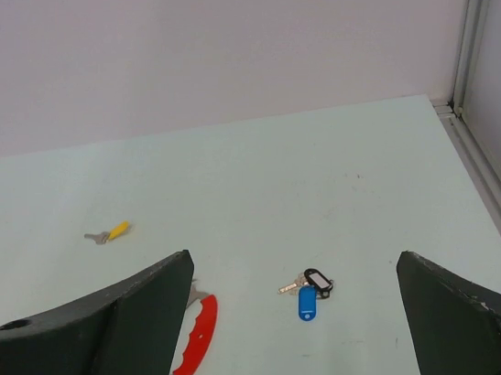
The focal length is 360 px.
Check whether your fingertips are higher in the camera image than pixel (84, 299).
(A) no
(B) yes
(B)
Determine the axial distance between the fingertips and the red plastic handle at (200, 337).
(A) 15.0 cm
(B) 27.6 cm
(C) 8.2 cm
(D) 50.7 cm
(C)
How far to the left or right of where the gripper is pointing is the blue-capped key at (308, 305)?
Right 1.5 cm
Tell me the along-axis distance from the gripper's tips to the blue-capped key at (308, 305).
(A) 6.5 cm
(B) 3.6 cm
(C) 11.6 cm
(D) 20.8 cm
(C)
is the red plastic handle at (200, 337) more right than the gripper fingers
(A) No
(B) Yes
(A)
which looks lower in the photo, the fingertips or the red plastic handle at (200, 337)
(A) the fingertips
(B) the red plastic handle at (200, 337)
(B)
